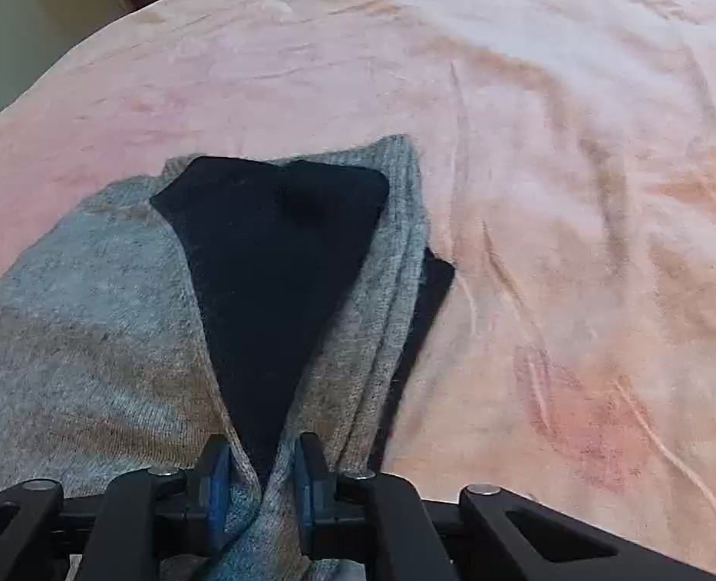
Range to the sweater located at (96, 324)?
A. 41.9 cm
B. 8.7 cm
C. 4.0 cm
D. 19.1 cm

D.

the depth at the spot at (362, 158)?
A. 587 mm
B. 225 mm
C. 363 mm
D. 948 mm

B.

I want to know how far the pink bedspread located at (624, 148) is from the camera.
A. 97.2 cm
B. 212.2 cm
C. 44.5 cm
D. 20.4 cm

D.

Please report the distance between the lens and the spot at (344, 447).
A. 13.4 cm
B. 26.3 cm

A.

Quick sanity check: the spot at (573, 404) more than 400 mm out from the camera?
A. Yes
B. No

B.

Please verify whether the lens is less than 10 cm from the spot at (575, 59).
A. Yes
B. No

B.

